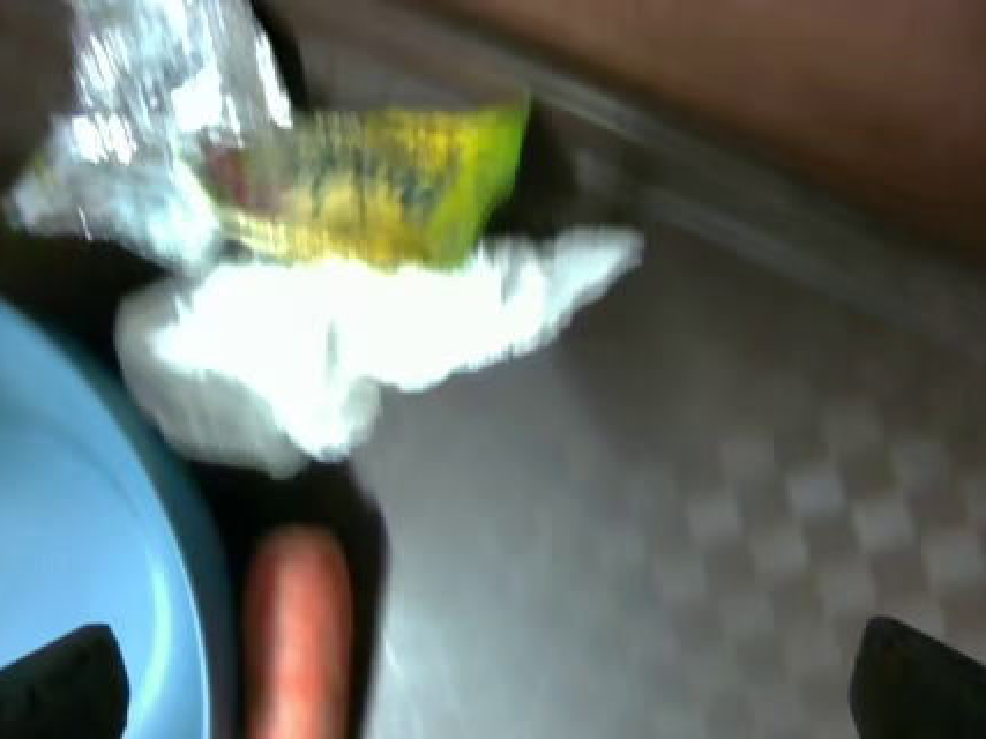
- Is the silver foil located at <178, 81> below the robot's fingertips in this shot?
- No.
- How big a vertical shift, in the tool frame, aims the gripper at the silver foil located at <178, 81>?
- Up by 6.9 centimeters.
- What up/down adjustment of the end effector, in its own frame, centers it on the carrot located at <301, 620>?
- Down by 5.3 centimeters.
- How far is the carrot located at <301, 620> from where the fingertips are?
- 10.2 centimeters.
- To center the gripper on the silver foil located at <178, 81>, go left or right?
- Left.
